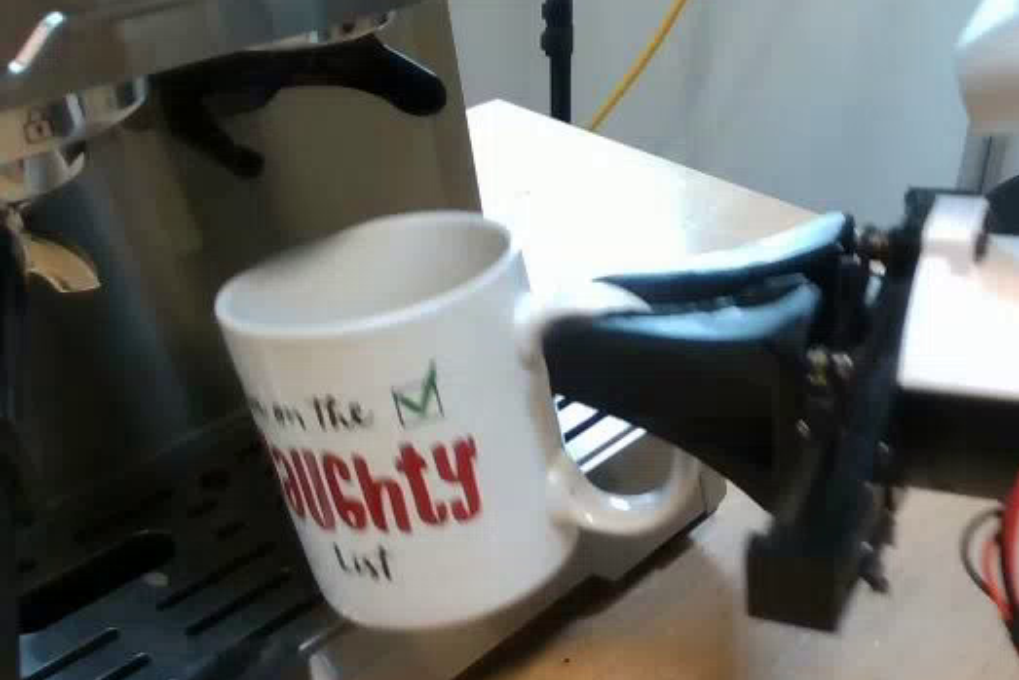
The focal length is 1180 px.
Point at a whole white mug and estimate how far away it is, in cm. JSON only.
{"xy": [380, 437], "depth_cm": 28.1}
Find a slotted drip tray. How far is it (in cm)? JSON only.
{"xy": [117, 632], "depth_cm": 34.4}
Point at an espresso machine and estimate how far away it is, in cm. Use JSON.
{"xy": [117, 184], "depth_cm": 36.0}
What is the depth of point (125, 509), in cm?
38.8
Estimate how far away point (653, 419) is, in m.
0.290
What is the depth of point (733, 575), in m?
0.460
